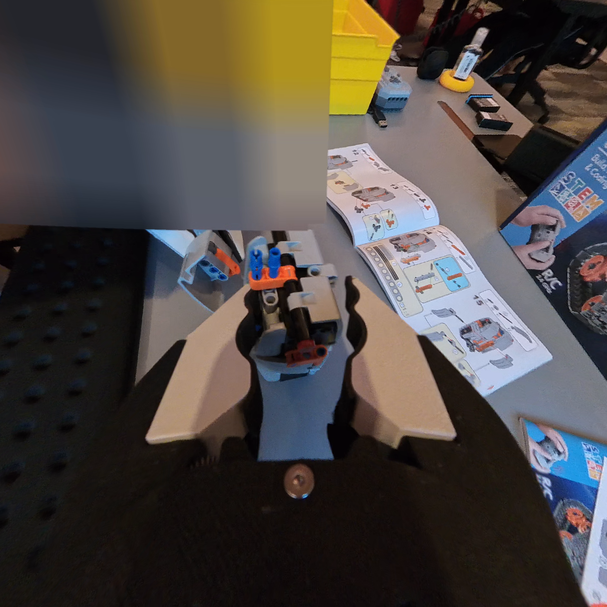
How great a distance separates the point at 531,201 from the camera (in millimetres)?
289

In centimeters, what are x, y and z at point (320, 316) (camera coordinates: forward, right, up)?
(12.1, 0.8, -0.6)

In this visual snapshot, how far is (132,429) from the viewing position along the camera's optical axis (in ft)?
0.207

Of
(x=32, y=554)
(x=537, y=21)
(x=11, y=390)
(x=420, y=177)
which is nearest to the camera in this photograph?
(x=32, y=554)

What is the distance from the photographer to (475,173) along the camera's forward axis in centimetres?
39.4

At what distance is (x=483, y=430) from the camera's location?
6.3 cm

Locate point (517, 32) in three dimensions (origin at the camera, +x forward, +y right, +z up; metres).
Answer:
(1.610, 1.354, 1.711)

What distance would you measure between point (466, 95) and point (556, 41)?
191.1cm

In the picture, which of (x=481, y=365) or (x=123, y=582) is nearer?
(x=123, y=582)

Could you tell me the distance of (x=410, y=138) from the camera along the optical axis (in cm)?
42.4

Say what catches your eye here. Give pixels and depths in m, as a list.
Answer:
- brick model (289, 315): 0.122 m
- yellow bin (358, 59): 0.364 m

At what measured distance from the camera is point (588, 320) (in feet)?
0.821

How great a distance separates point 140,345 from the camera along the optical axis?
0.212m

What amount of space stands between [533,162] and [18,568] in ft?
2.139

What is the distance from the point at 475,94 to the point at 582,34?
2365 millimetres

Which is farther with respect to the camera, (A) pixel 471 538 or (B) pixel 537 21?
(B) pixel 537 21

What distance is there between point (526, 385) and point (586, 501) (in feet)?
0.276

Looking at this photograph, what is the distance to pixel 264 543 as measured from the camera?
42 millimetres
